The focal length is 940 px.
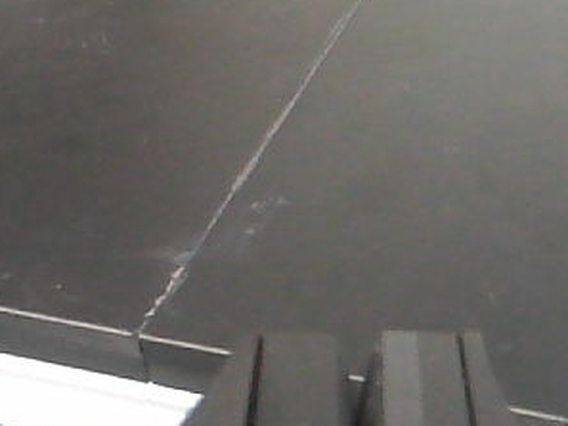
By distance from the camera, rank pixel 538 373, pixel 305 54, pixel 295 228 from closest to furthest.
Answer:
pixel 538 373 → pixel 295 228 → pixel 305 54

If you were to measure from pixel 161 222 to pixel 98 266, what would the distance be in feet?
0.10

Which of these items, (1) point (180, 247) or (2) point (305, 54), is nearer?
(1) point (180, 247)

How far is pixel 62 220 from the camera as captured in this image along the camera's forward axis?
0.39 meters

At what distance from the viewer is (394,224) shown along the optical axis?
0.36 metres

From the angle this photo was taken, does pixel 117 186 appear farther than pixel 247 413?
Yes

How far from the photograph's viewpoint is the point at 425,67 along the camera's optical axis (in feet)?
1.45

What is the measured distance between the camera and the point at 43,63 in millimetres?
490

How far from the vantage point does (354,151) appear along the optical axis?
0.40 meters

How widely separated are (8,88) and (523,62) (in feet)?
0.82

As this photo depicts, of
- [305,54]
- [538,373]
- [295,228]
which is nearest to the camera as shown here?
[538,373]

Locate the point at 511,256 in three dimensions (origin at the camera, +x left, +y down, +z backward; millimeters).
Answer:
(-82, 16, -335)

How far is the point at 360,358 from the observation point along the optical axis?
0.31m

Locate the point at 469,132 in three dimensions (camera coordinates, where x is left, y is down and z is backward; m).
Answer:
(-0.079, -0.034, -0.397)

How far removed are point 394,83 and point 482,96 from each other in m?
0.04

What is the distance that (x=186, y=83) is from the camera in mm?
458

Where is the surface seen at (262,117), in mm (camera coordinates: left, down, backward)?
(10, -43, -427)

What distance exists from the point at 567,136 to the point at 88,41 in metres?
0.26

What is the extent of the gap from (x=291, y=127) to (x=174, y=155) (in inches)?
2.06

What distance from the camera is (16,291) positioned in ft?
1.18

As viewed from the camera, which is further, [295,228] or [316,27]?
[316,27]

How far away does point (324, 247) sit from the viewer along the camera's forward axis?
352 mm
